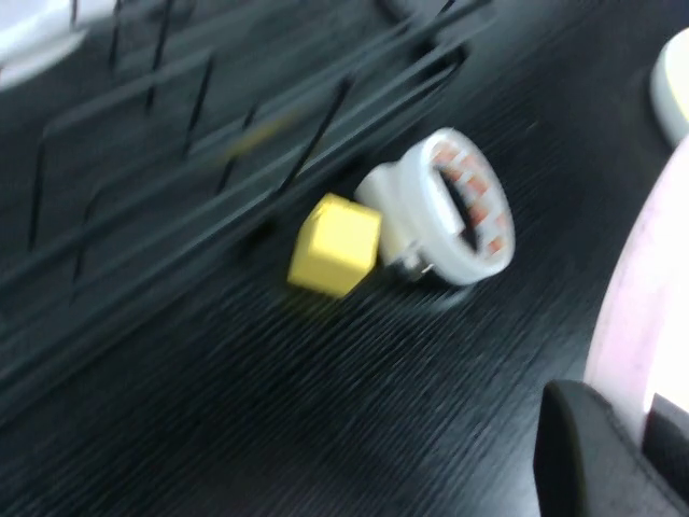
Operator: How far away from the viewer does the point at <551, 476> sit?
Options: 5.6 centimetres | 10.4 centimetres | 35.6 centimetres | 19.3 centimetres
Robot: 10.4 centimetres
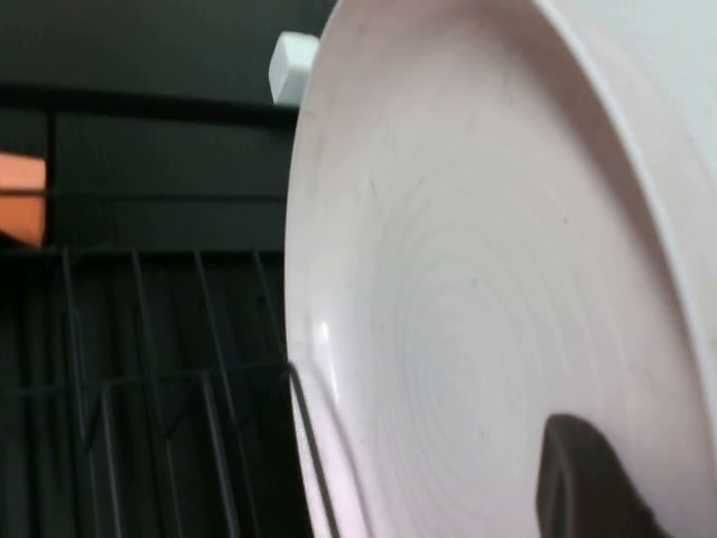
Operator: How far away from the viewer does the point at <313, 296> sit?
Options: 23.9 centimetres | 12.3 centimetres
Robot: 23.9 centimetres
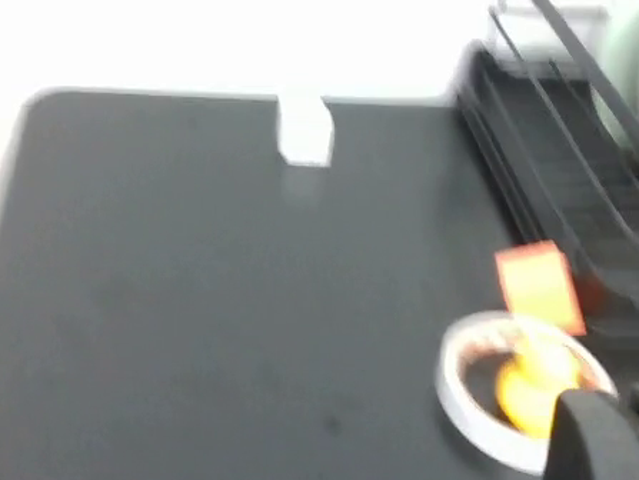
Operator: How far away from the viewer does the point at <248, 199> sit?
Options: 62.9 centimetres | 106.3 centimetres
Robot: 62.9 centimetres
